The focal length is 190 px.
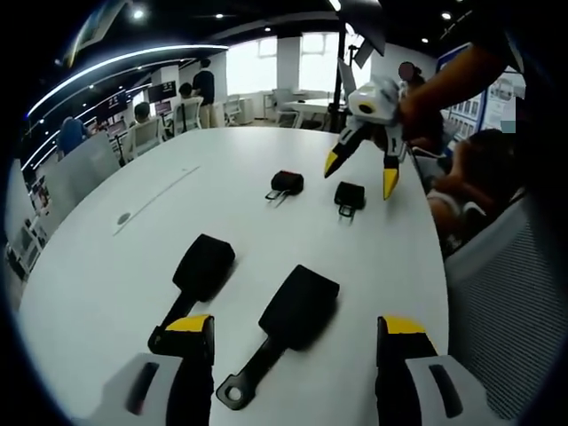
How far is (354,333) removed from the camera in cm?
15.9

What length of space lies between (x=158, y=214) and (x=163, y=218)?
0.091ft

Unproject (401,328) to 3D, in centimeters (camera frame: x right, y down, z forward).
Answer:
(6.2, 5.9, 8.3)

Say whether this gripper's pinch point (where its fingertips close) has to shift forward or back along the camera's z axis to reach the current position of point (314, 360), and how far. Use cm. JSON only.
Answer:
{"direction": "forward", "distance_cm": 2.5}

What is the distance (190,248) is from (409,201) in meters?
0.390

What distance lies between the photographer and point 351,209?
0.299 m

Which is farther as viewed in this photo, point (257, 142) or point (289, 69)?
point (289, 69)

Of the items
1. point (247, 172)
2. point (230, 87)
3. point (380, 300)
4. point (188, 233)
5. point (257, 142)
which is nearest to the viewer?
point (380, 300)

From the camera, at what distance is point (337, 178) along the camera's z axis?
379 millimetres

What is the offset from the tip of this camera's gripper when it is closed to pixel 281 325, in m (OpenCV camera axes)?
(-0.013, 0.026, 0.030)

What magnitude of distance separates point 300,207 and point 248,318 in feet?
0.629

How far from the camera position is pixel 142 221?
0.930 ft

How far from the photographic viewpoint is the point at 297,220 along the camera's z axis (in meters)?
0.281

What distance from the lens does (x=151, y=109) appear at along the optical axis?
2.036 meters

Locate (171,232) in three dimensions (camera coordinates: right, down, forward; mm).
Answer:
(-199, 9, 263)

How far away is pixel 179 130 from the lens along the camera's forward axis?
1.885 m

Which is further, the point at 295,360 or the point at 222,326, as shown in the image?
the point at 222,326

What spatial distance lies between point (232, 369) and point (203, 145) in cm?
68.4

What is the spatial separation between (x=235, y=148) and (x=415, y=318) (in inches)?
23.54

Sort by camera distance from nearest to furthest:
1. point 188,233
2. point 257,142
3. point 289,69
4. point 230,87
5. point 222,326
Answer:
point 222,326 → point 188,233 → point 257,142 → point 289,69 → point 230,87

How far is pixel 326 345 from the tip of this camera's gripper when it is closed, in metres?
0.071

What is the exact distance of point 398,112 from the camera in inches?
8.74

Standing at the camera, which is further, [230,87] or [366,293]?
[230,87]

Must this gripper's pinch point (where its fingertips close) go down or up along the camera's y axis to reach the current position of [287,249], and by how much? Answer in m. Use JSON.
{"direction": "up", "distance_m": 0.029}

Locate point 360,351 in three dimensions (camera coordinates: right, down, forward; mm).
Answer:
(65, 120, 144)

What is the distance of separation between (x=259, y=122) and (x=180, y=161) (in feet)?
11.383

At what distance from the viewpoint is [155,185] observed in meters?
0.390
